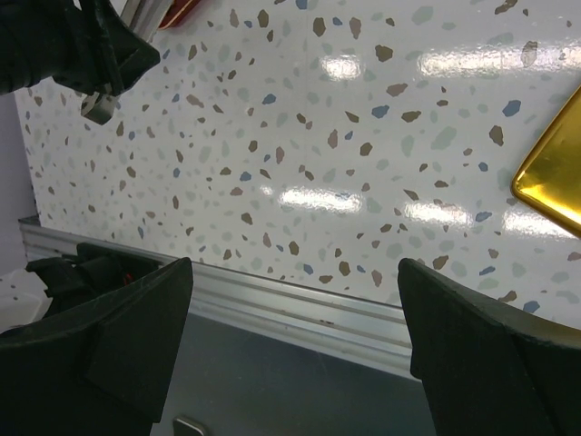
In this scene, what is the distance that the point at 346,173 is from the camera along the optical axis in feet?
1.339

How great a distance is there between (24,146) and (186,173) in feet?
1.526

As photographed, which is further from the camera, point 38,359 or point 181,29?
point 181,29

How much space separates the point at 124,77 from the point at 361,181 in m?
0.265

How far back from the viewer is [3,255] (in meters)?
0.722

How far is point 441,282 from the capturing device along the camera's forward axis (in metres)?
0.111

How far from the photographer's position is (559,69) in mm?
301

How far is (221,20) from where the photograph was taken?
42.9cm

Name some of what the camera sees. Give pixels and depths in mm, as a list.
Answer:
- table [295,272]: 473 mm

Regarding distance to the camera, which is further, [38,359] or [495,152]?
[495,152]

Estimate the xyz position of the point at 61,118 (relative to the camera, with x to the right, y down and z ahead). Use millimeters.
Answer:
(-407, -181, 608)

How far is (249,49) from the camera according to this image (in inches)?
16.64

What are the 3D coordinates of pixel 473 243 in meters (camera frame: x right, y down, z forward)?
(0.181, 0.021, 0.366)

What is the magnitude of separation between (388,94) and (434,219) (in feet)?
0.453

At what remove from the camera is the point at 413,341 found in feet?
0.424

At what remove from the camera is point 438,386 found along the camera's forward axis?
0.352ft

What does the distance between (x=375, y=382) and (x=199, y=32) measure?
1.634 feet

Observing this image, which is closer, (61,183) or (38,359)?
(38,359)
